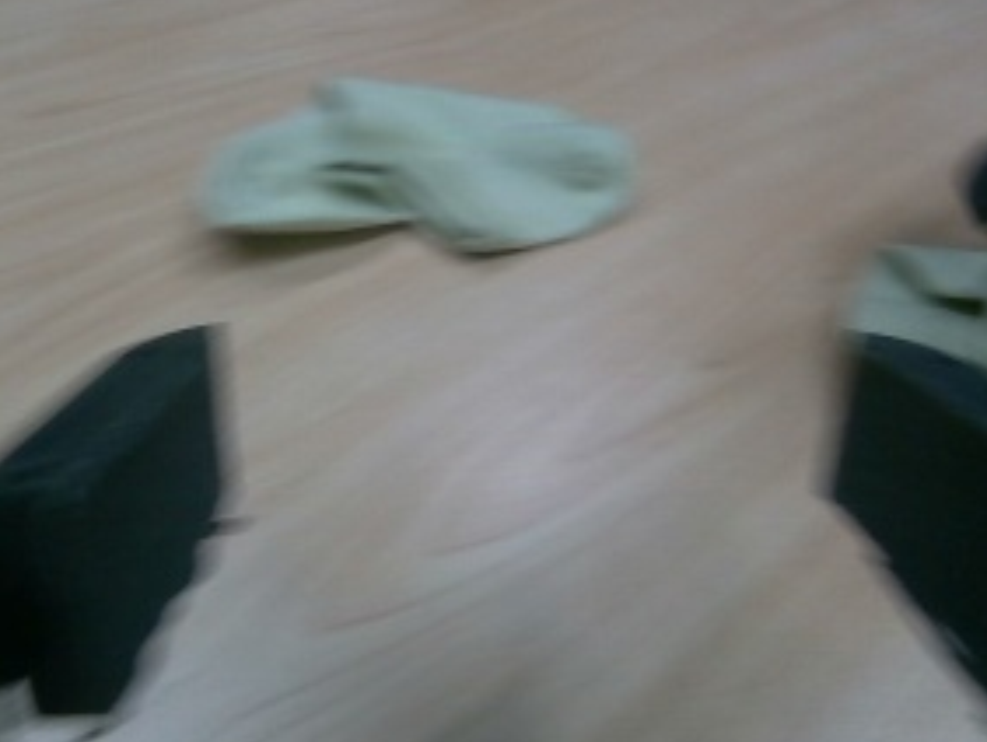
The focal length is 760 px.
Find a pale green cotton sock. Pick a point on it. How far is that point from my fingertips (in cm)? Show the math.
Where the fingertips would meet: at (523, 397), depth ≈ 11.4 cm
Pale green cotton sock: at (505, 176), depth ≈ 24.9 cm
Ahead = object depth - fingertip depth = 24.9 - 11.4 = 13.5 cm
Right of the fingertips ≈ 0.6 cm
Down from the fingertips ≈ -6.3 cm
Distance = √(ahead² + right² + down²) = √(13.5² + 0.6² + (-6.3)²) = 14.9 cm
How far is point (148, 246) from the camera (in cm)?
22.7
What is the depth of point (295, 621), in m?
0.149
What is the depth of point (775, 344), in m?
0.209
